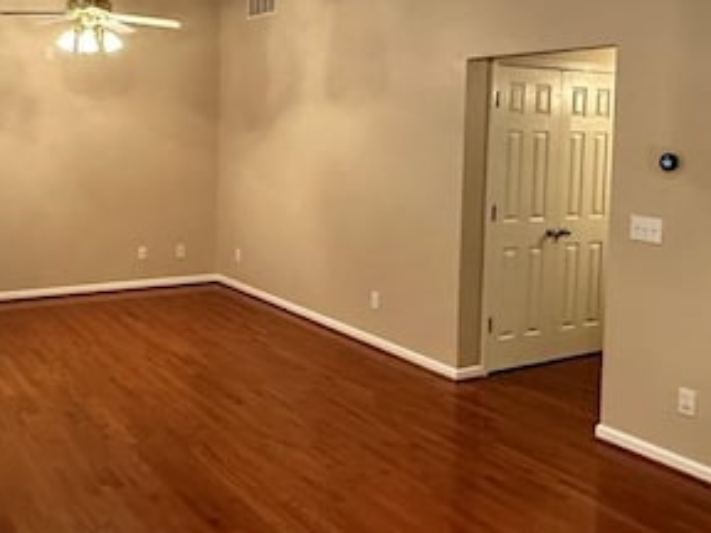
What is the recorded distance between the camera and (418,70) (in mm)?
5433

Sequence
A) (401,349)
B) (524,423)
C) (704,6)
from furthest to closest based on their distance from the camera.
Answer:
(401,349) > (524,423) > (704,6)

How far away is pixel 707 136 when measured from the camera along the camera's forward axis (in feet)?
13.0

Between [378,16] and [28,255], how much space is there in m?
3.75

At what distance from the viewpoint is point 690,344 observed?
419 centimetres

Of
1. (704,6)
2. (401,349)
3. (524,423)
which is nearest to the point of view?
(704,6)

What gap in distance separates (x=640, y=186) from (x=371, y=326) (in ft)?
8.00

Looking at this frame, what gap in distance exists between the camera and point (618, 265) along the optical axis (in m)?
4.46

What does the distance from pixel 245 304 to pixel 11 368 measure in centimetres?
244

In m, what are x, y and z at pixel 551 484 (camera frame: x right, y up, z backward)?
(0.88, -0.99, -4.07)

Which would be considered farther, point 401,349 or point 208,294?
point 208,294

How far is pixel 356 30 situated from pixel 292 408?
2.77 m

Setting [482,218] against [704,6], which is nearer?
[704,6]

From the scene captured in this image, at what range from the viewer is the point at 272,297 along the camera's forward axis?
23.9 ft

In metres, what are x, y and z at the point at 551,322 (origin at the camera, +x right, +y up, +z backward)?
(1.33, -0.36, -5.94)

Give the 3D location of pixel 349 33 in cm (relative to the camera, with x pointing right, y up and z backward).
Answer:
(-5, 173, -598)

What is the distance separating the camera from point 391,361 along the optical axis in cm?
585

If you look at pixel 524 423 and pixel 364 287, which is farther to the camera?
pixel 364 287

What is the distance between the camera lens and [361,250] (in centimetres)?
617

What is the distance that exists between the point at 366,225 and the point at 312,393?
4.85 ft

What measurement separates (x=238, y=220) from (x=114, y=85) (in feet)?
5.57

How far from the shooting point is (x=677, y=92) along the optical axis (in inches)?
160

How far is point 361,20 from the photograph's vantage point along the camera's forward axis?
585 cm
